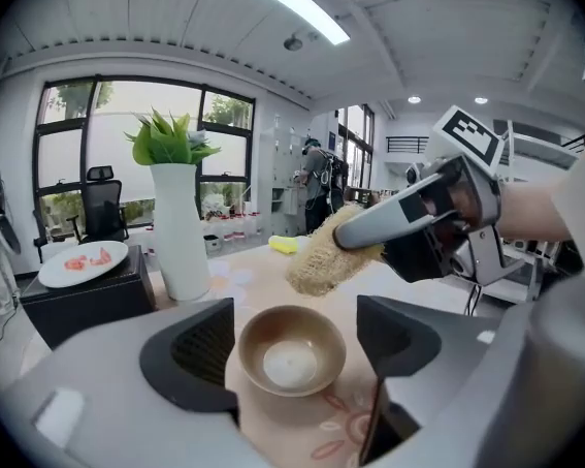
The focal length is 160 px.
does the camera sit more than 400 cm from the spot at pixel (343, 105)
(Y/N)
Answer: N.
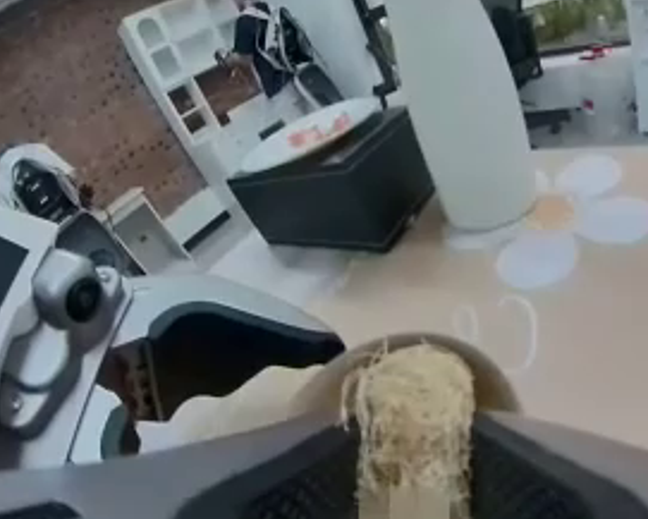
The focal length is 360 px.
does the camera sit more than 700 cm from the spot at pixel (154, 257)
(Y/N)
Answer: N.
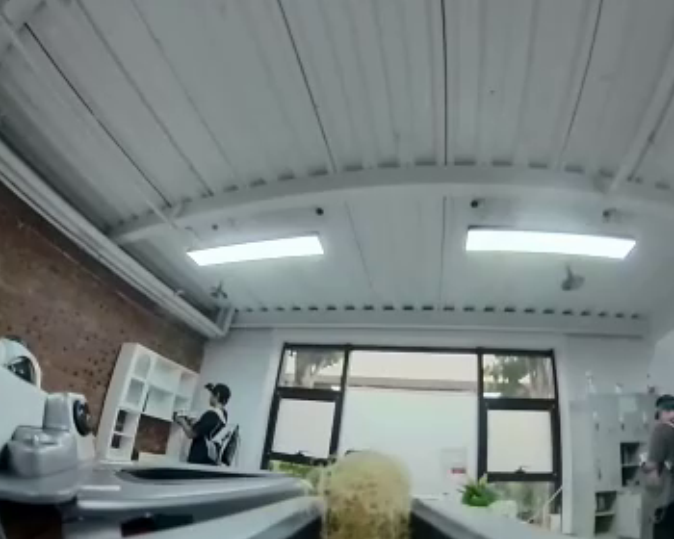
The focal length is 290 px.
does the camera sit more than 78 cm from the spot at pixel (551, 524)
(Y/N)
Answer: Y.
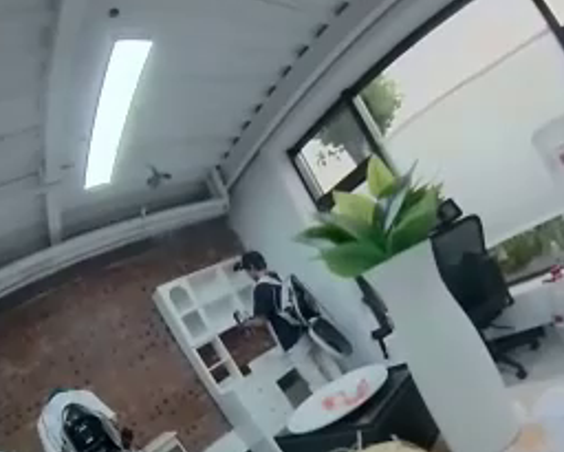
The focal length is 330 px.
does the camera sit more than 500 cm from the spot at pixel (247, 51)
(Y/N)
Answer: N.
